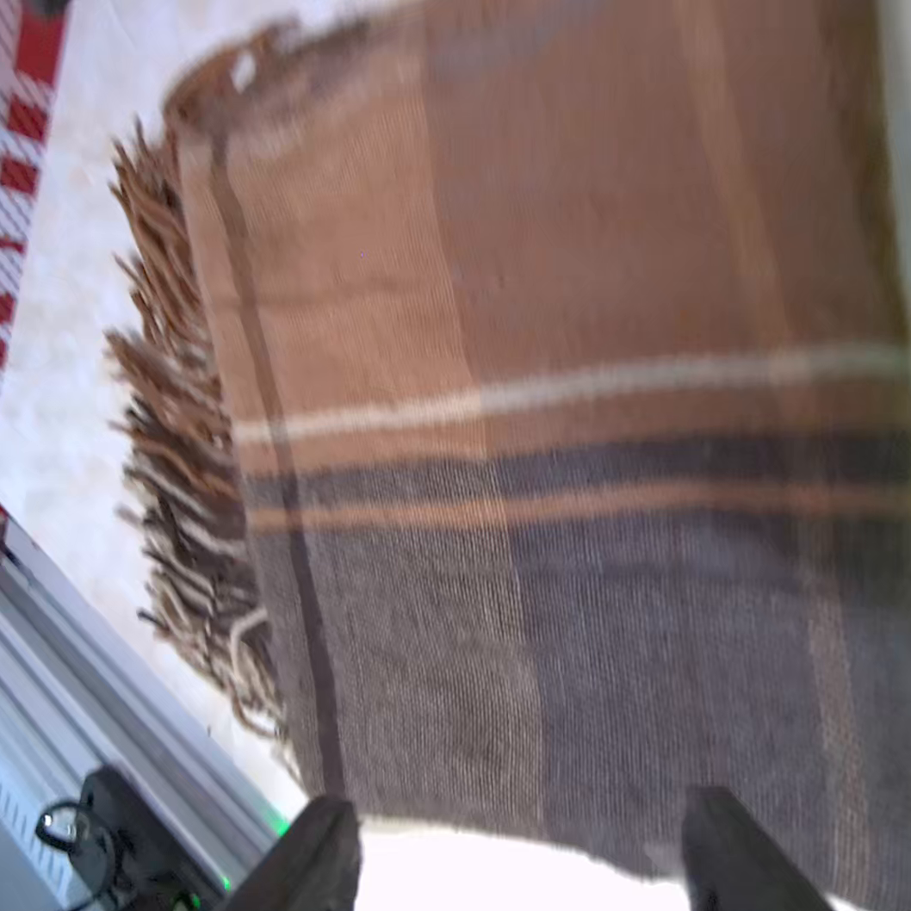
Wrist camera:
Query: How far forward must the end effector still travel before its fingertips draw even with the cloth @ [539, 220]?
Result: Approximately 0.120 meters.
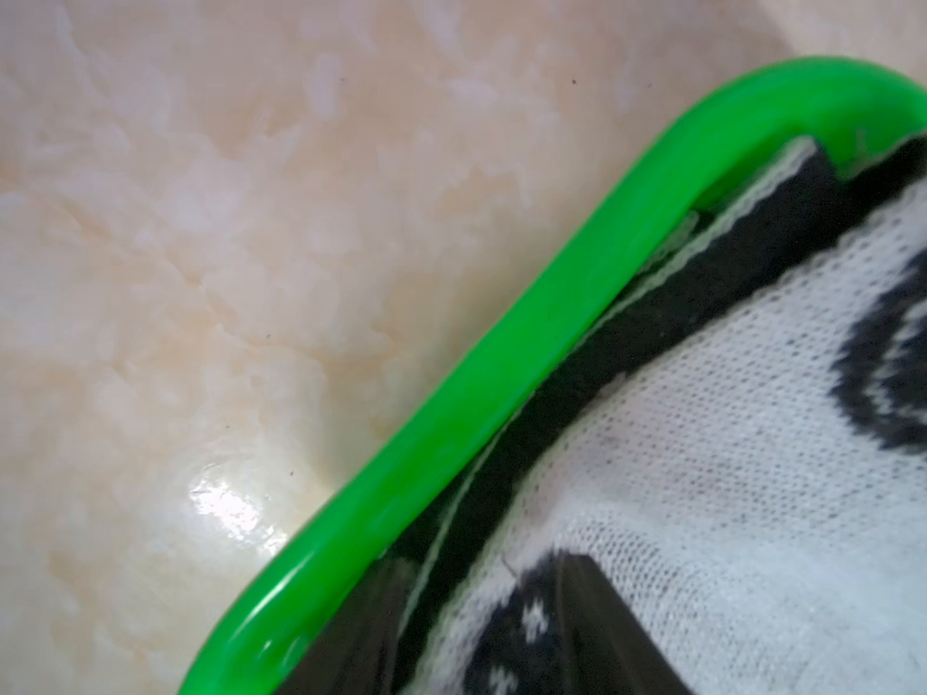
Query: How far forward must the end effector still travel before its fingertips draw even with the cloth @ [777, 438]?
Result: Approximately 0.022 meters.
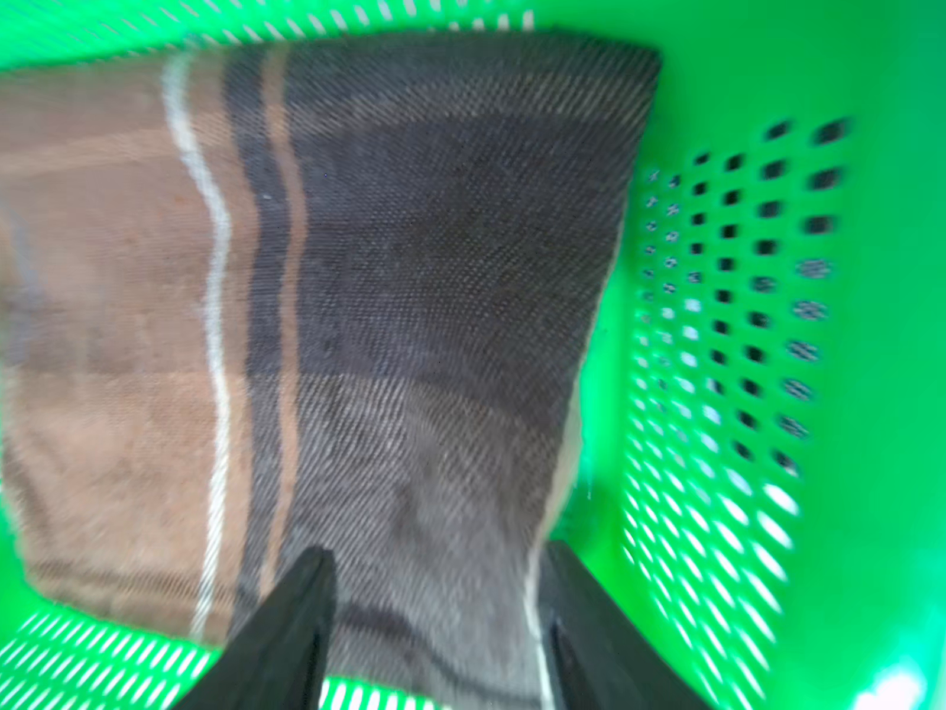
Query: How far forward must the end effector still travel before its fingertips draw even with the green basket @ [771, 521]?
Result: Approximately 0.008 meters.
